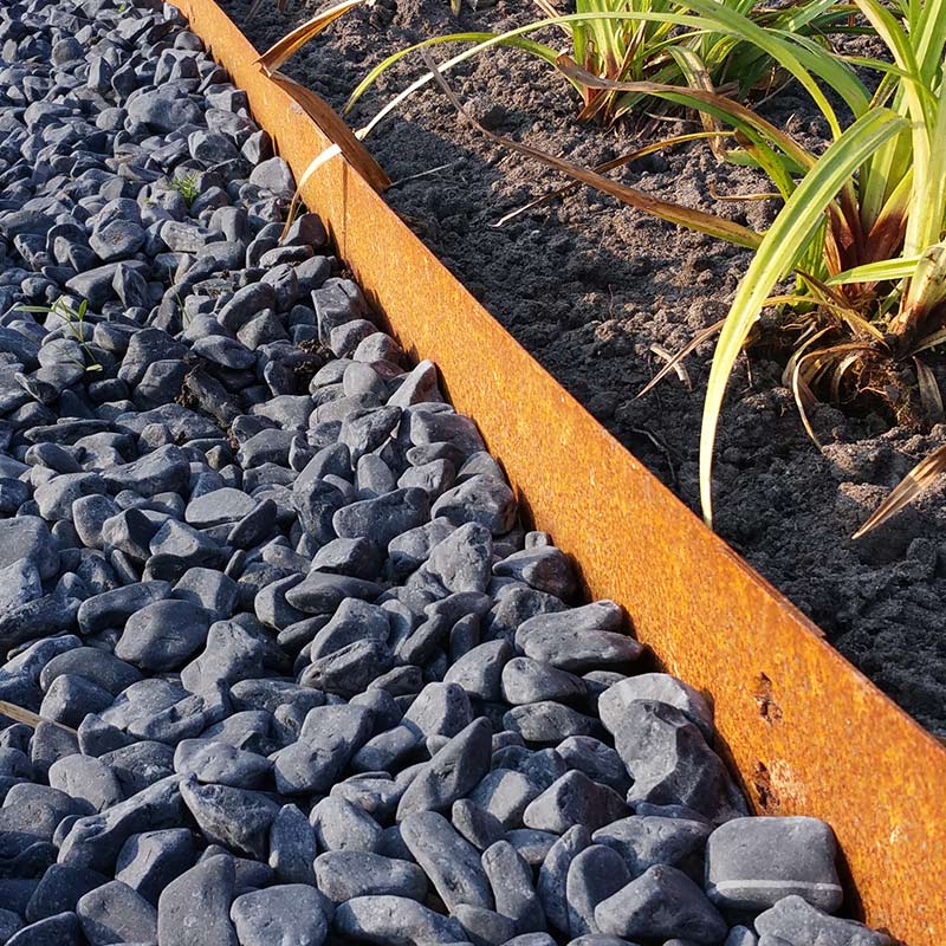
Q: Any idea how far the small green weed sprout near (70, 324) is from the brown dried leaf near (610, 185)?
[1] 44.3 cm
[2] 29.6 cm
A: [2]
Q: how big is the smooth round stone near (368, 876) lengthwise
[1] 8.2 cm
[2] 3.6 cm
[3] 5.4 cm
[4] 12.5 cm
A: [2]
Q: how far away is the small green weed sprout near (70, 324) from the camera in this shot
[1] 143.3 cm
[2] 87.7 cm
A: [2]
